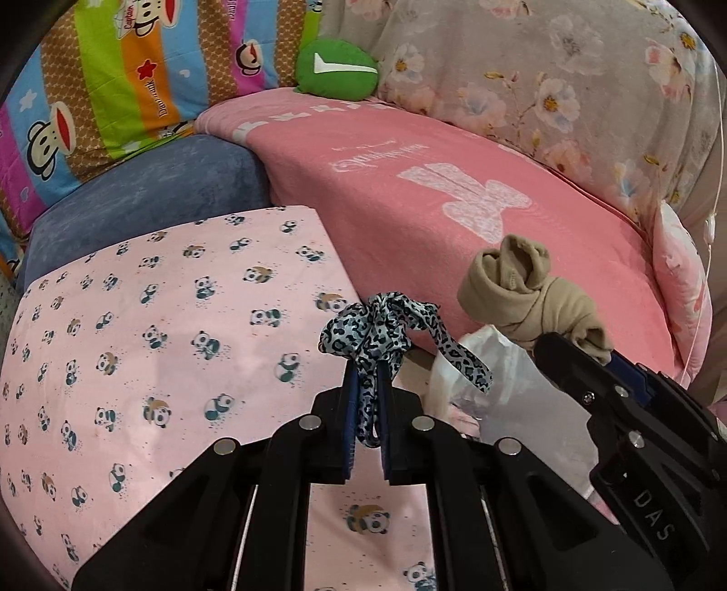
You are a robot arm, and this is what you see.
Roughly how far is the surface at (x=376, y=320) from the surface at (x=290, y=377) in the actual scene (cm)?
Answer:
Approximately 16.8cm
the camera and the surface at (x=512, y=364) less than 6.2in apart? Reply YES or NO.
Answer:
NO
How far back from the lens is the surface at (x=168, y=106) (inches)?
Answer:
Approximately 21.7in
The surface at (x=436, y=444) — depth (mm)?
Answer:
Approximately 65mm
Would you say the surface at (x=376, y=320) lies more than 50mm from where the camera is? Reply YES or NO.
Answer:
YES
